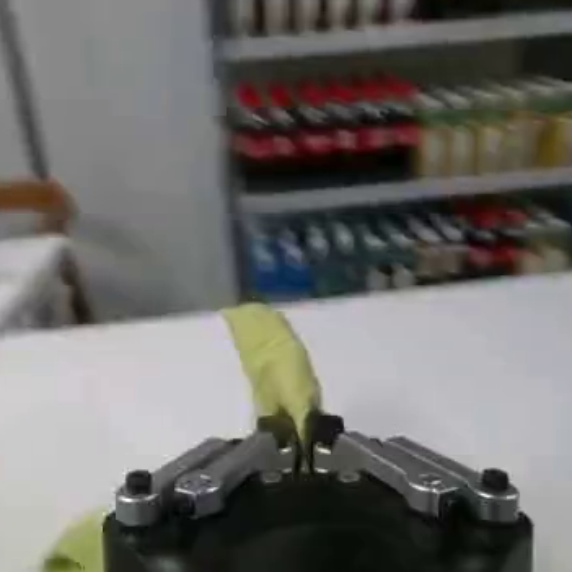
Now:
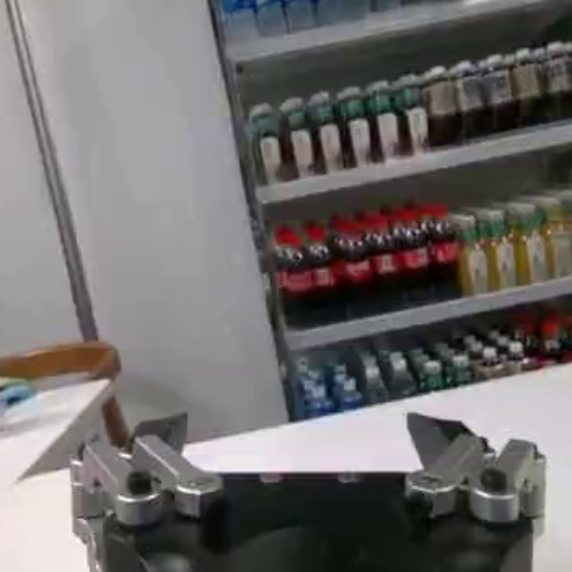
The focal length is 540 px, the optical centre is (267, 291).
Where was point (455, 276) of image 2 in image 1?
[410, 159]
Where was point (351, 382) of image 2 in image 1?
[298, 250]
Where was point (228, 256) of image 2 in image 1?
[189, 104]
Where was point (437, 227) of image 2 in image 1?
[402, 108]
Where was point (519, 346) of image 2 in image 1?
[457, 232]
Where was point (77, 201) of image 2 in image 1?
[24, 21]
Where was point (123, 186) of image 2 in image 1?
[76, 10]
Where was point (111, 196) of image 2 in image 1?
[63, 20]
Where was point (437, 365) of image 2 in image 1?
[380, 244]
